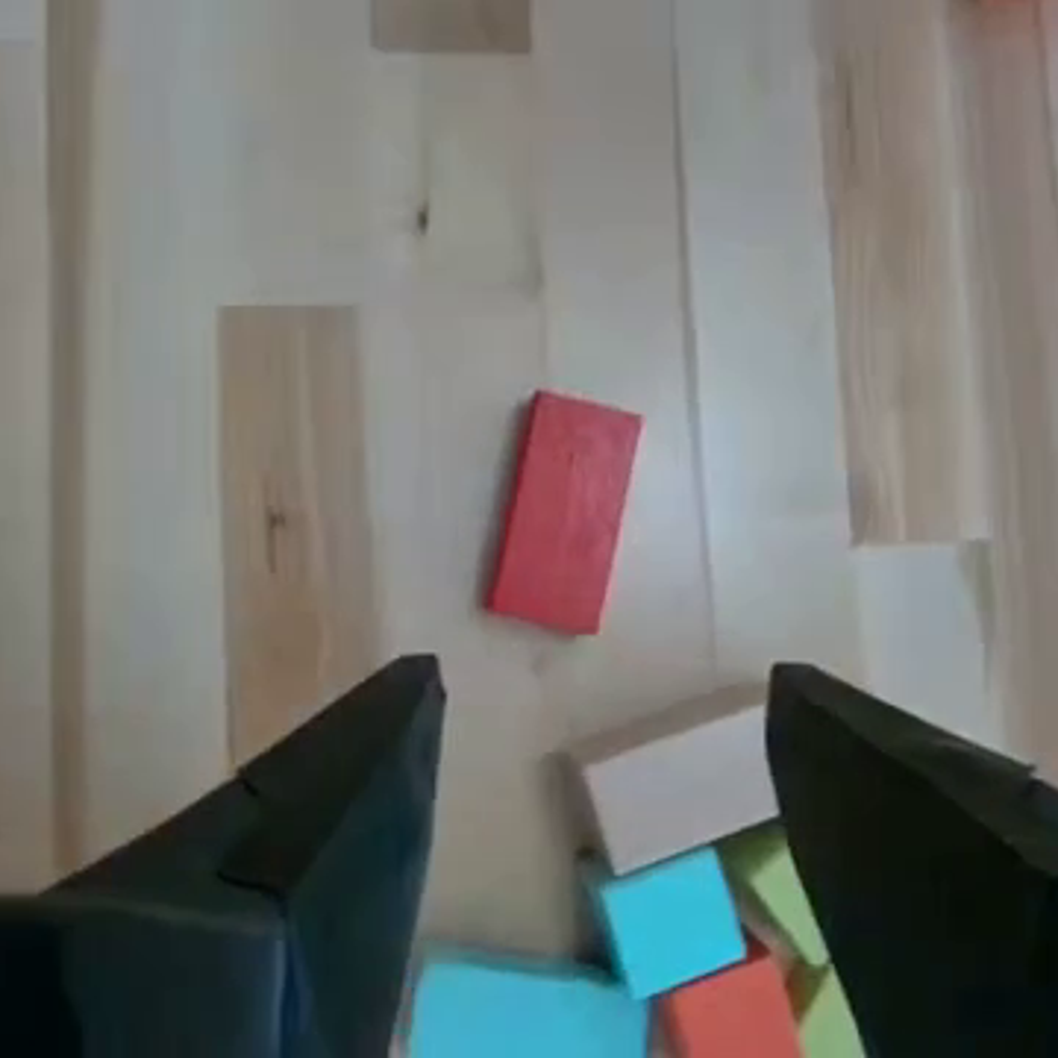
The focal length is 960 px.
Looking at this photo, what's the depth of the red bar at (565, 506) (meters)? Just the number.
0.254

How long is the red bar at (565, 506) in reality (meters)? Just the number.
0.062

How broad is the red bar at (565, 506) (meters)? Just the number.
0.033

